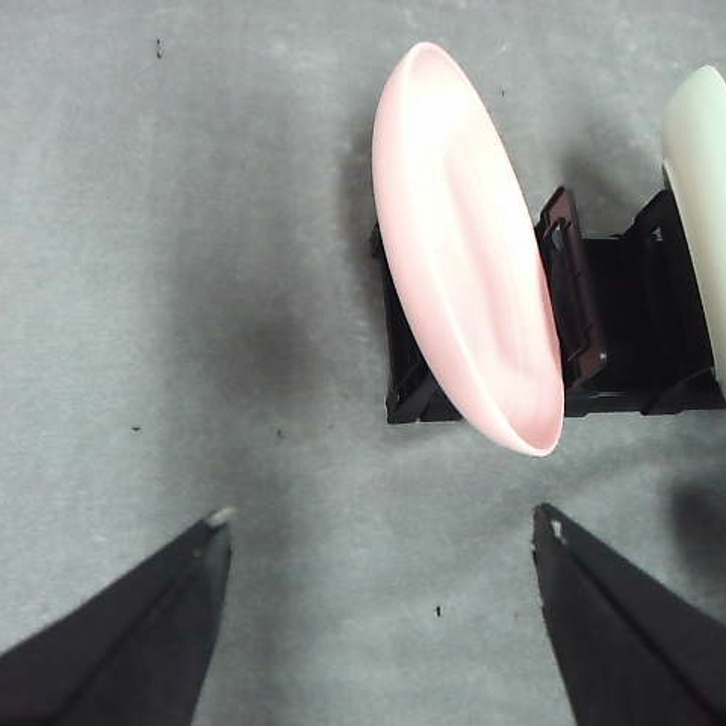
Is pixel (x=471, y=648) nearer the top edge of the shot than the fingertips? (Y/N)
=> N.
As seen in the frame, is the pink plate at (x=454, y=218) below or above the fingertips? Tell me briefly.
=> In the frame, the pink plate at (x=454, y=218) is above the fingertips.
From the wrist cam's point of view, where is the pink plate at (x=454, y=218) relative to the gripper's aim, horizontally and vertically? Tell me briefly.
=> About 3.6 cm right and 1.7 cm up.
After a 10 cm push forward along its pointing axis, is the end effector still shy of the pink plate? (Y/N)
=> Y
